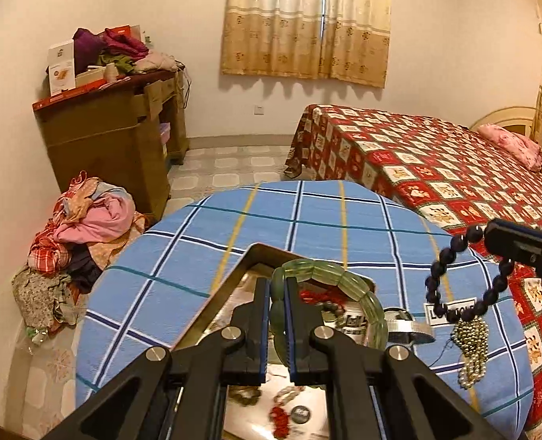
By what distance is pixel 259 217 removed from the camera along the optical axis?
382 millimetres

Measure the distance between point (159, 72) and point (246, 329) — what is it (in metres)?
1.474

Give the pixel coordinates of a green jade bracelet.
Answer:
[351, 286]

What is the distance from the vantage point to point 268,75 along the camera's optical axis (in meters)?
1.849

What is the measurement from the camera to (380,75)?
1.842 meters

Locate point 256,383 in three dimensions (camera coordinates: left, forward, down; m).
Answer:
(0.005, 0.066, 0.053)

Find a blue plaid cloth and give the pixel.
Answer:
(311, 218)

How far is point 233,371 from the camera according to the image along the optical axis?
6.5 cm

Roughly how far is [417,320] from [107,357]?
13.88 inches

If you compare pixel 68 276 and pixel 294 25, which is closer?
pixel 68 276

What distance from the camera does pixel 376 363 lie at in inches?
2.52

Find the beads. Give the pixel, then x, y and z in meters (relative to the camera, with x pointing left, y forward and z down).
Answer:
[466,286], at (-0.285, 0.263, 0.096)

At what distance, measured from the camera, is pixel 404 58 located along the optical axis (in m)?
1.745

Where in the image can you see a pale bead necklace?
[470,345]

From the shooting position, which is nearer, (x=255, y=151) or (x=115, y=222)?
(x=115, y=222)

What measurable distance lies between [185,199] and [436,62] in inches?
109.37

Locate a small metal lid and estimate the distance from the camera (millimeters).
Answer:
(402, 321), 225 millimeters

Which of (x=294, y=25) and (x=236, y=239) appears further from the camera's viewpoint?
(x=294, y=25)

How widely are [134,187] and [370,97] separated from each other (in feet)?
7.132

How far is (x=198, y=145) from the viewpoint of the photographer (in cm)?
215.0

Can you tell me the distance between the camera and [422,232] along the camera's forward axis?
0.361 metres

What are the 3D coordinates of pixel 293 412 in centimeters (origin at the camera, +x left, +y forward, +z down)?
(-2.0, 16.8, 17.1)

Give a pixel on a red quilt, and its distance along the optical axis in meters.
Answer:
(450, 170), 0.620 meters
